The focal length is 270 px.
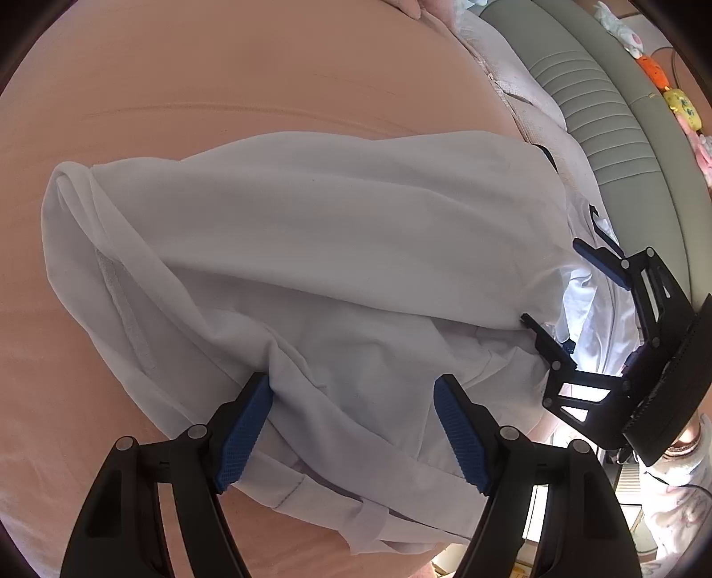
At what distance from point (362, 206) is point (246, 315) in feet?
0.286

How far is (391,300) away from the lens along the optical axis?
148 millimetres

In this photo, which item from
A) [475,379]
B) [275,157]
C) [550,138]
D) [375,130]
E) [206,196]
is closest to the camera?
[206,196]

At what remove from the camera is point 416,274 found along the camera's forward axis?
0.530 feet

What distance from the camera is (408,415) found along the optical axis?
0.456 feet

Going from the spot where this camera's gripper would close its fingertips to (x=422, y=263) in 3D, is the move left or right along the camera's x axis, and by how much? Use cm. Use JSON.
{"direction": "right", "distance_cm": 4.4}

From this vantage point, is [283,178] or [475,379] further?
[475,379]

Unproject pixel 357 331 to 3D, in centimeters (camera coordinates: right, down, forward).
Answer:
(0.3, 1.4, 13.9)

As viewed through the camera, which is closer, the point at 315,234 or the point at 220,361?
the point at 220,361

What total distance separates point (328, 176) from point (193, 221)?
3.17 inches

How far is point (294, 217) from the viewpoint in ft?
0.445

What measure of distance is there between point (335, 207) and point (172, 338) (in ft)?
0.353

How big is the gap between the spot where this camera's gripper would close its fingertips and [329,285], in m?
0.046

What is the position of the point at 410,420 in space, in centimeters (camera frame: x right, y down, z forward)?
(3.2, 6.4, 13.9)

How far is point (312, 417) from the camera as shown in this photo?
11.9cm

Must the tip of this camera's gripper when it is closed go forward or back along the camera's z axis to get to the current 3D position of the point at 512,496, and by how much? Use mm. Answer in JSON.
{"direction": "back", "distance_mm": 83}

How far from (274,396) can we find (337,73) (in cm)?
33.2

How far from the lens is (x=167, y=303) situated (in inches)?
3.96

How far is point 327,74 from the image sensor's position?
226mm

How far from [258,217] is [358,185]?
62 mm

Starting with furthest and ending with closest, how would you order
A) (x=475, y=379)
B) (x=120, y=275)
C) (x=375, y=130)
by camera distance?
(x=375, y=130), (x=475, y=379), (x=120, y=275)

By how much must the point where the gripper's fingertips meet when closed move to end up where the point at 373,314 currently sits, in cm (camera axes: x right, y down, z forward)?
(1.1, -2.9, 1.4)

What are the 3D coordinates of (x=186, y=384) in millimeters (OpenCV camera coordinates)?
(-77, 37, 107)

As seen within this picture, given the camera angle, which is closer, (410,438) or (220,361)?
(220,361)

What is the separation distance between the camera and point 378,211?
155 millimetres

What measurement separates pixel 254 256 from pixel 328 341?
55 mm

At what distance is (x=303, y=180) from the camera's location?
14.0cm
